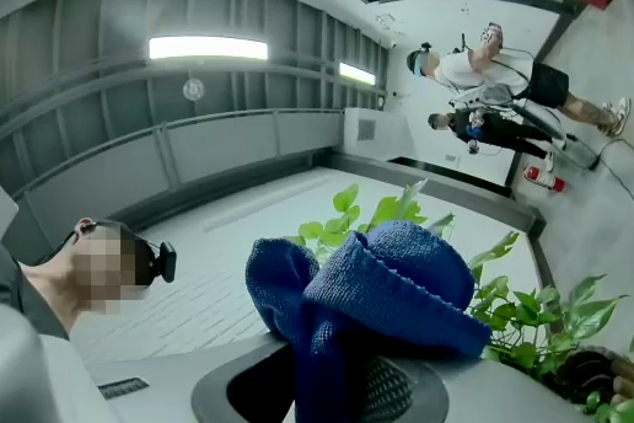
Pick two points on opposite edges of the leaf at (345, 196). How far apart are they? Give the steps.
Real size ≈ 12.4 cm
Edge pixels: (335, 207), (357, 186)
Size in the image = sqrt((357 - 335)^2 + (207 - 186)^2) = 30 px
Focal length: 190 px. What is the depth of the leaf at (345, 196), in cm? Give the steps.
Depth = focal length * real size / size in the image = 190 * 12.4 / 30 = 78.5 cm
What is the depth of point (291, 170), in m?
3.066
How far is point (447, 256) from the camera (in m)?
0.084
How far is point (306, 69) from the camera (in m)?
2.389
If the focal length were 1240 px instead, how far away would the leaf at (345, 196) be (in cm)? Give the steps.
Depth = focal length * real size / size in the image = 1240 * 12.4 / 30 = 512.5 cm
